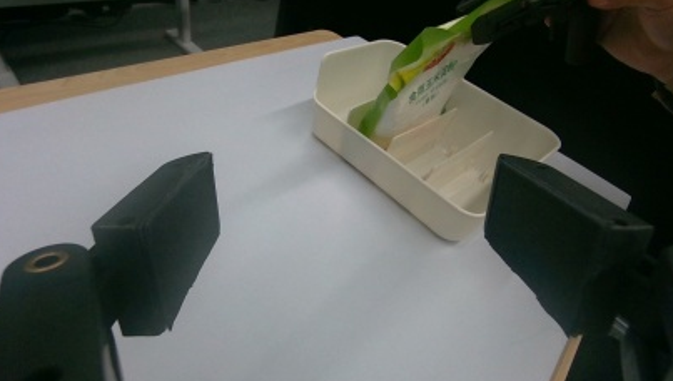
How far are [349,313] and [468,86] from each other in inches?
11.10

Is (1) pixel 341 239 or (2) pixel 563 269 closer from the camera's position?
(2) pixel 563 269

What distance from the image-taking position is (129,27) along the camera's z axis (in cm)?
186.6

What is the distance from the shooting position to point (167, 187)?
0.260 ft

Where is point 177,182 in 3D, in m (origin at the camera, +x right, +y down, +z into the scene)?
(-0.036, -0.002, 0.082)

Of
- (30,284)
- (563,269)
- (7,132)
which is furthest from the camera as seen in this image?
(7,132)

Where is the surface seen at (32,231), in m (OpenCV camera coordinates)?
(-0.230, 0.031, 0.268)

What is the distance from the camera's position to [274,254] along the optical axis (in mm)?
302

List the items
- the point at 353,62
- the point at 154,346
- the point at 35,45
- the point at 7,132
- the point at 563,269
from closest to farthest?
the point at 563,269
the point at 154,346
the point at 7,132
the point at 353,62
the point at 35,45

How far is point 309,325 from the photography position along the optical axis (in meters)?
0.266

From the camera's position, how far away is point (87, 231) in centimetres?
27.9

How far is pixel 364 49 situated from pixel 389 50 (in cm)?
4.1

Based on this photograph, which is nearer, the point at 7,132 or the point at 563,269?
the point at 563,269

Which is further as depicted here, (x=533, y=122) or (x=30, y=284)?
(x=533, y=122)

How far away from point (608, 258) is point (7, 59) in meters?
2.050

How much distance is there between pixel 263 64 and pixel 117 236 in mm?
509

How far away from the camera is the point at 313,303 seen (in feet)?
0.914

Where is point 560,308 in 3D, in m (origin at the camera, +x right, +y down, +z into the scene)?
(0.050, 0.026, 0.082)

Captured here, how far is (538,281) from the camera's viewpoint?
0.287ft

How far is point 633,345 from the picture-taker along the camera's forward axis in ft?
0.218

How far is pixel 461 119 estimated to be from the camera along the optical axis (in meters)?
0.426

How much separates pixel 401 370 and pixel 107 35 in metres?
2.113

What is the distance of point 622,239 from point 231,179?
32.4cm
